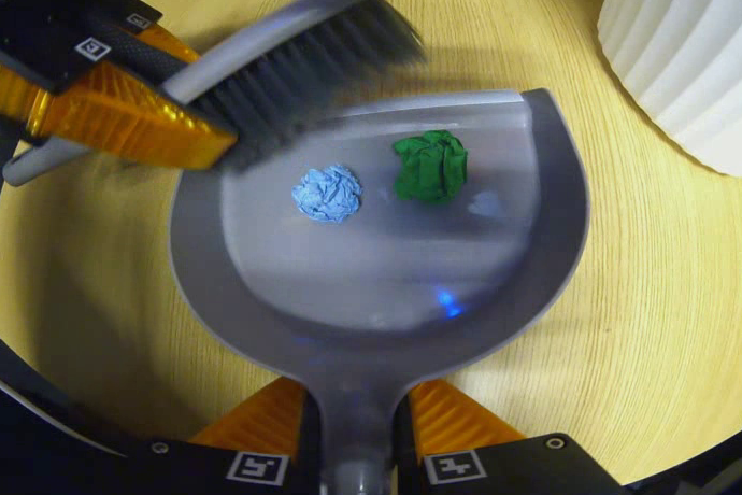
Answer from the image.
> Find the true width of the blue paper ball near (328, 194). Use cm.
about 3.7 cm
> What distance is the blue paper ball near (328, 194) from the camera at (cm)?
about 17.7 cm
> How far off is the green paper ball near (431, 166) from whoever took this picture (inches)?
about 6.4 in
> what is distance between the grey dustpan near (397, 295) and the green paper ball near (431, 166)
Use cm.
about 7.3 cm
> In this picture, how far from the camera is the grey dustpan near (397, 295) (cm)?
about 15.9 cm
